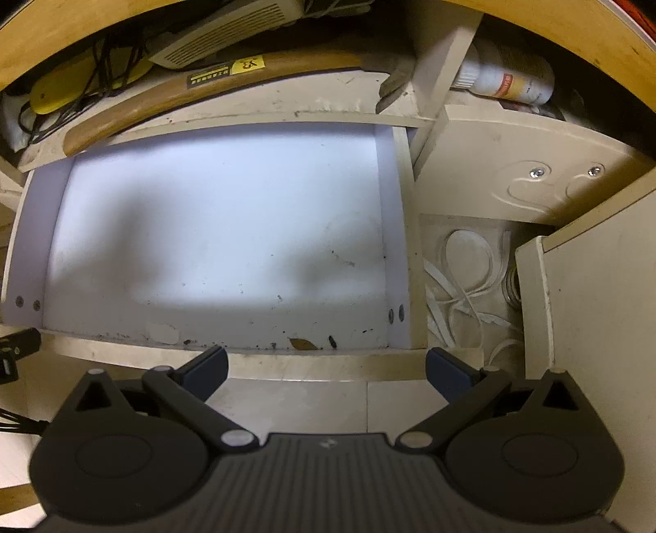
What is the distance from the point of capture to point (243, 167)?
11.49 inches

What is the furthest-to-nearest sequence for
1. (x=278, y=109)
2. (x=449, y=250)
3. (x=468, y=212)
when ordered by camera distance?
(x=449, y=250) → (x=468, y=212) → (x=278, y=109)

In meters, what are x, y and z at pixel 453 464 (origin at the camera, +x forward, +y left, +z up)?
(0.046, -0.024, -0.035)

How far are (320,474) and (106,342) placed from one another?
0.653 ft

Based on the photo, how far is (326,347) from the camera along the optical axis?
0.26 metres

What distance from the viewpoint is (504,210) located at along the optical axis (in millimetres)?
306

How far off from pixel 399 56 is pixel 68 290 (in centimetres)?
41.2

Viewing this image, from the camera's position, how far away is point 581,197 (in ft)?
0.81

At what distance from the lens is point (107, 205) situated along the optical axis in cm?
28.0

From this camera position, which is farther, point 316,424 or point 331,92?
point 316,424

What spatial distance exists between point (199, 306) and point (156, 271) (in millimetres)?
61

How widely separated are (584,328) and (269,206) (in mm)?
339

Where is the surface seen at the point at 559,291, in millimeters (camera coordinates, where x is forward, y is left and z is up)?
(257, -252, -15)

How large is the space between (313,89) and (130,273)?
24.6 cm

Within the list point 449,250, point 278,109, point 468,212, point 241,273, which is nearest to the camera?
point 278,109

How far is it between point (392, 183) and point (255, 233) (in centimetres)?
13.2

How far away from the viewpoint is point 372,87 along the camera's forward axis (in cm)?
21.9

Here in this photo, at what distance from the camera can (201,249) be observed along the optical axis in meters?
0.27

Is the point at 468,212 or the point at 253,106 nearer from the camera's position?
the point at 253,106

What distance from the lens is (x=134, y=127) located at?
0.21 m

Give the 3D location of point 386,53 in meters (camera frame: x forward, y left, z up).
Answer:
(0.202, -0.051, 0.187)

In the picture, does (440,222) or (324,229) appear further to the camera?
(440,222)

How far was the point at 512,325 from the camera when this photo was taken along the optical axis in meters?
0.37
